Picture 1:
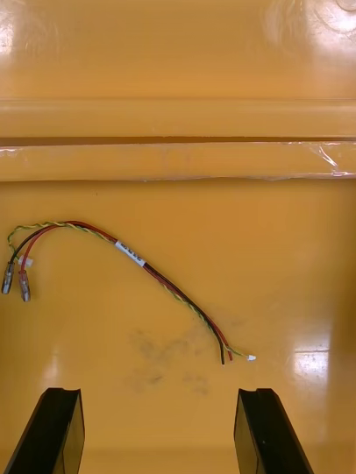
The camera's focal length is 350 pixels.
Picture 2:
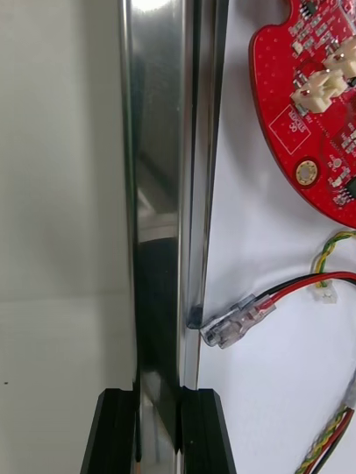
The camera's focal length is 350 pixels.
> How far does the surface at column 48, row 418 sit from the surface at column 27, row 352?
roughly 3.5 cm
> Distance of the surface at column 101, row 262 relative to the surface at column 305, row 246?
roughly 7.4 cm
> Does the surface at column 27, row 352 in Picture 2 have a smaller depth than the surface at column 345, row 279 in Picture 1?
yep
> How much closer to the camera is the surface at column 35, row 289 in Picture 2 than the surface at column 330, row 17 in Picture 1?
8.0 cm
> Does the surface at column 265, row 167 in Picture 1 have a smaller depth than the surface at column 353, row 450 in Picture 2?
yep
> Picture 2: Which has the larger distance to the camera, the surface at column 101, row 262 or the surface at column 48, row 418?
the surface at column 48, row 418
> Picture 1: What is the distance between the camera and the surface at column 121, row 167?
roughly 15.0 cm
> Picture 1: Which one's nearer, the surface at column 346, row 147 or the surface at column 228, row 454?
the surface at column 346, row 147
